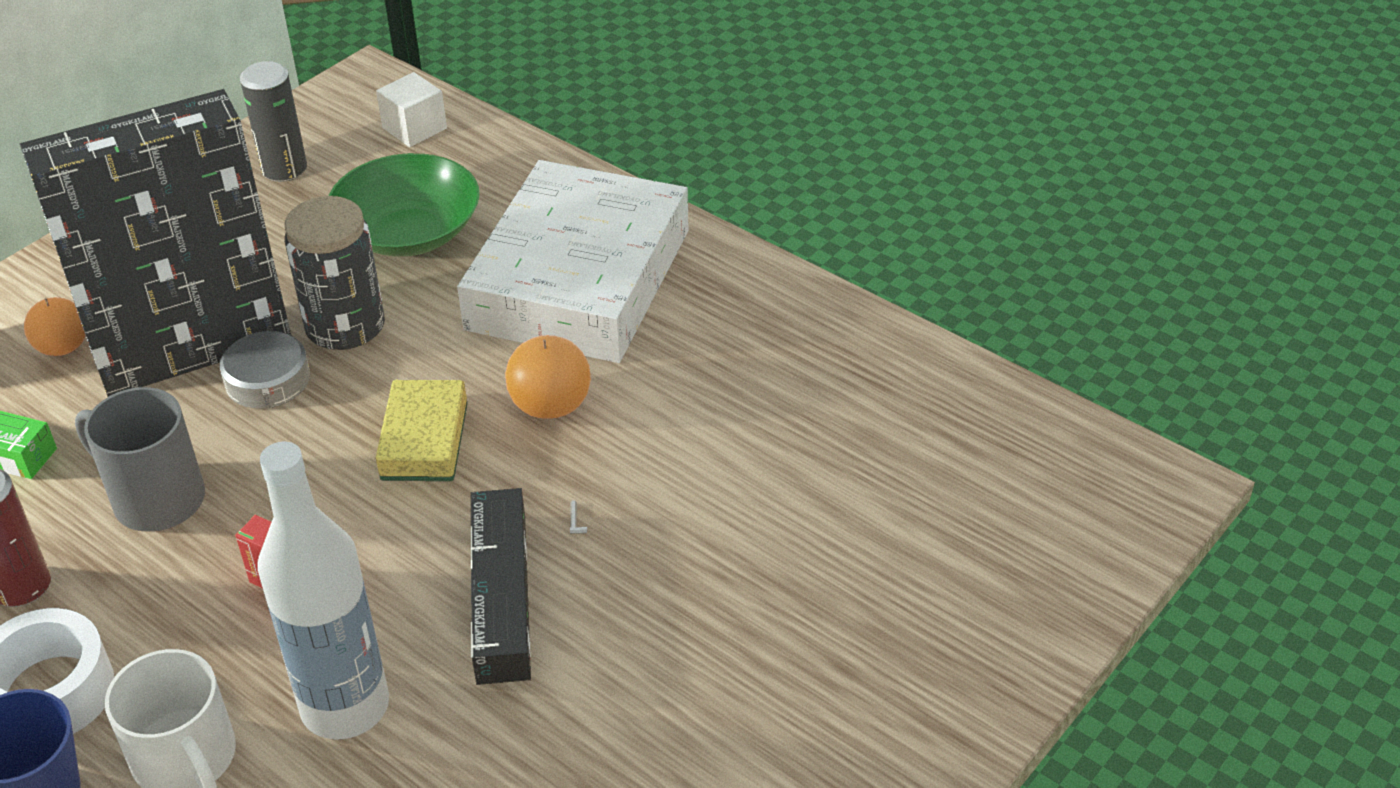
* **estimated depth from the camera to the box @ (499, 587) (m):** 1.5
